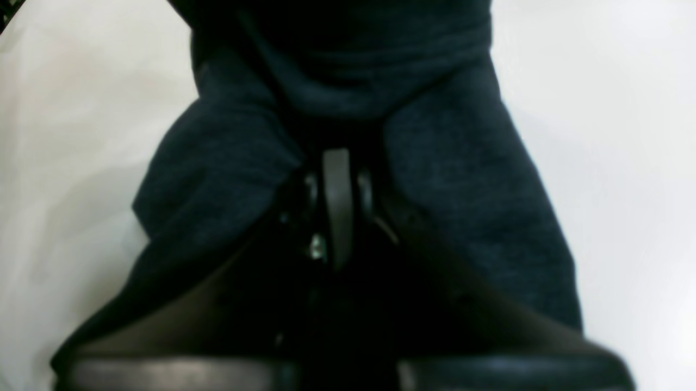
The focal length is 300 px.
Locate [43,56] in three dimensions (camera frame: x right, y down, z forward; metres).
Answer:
(-0.236, -0.108, 0.225)

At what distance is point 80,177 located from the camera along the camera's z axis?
0.168m

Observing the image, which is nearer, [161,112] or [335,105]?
[335,105]

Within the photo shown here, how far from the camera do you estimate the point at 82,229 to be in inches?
6.01

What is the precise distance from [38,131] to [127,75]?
0.231ft

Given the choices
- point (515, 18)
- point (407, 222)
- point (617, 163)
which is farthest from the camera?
point (515, 18)

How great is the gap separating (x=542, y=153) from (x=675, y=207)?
4.3 centimetres

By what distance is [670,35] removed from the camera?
0.118 m

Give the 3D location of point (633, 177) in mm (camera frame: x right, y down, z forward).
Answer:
(99, -6, 103)

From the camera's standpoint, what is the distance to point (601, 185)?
0.341 ft

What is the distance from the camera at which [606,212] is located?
10.1 centimetres

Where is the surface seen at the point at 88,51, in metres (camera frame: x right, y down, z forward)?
(-0.190, -0.106, 0.214)

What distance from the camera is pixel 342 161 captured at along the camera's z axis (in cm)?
10.4

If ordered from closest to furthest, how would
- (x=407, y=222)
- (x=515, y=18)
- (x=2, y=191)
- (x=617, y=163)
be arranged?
(x=407, y=222)
(x=617, y=163)
(x=515, y=18)
(x=2, y=191)

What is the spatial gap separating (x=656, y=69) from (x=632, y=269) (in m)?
0.082

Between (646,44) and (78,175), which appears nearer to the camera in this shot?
(646,44)

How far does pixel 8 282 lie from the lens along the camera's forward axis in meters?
0.153

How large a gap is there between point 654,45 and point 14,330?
314 mm

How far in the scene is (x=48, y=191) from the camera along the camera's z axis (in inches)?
6.68

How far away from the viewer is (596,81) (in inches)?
4.65

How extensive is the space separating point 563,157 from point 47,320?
0.237 metres

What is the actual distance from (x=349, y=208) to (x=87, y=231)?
0.145m

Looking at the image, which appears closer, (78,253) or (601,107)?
(601,107)
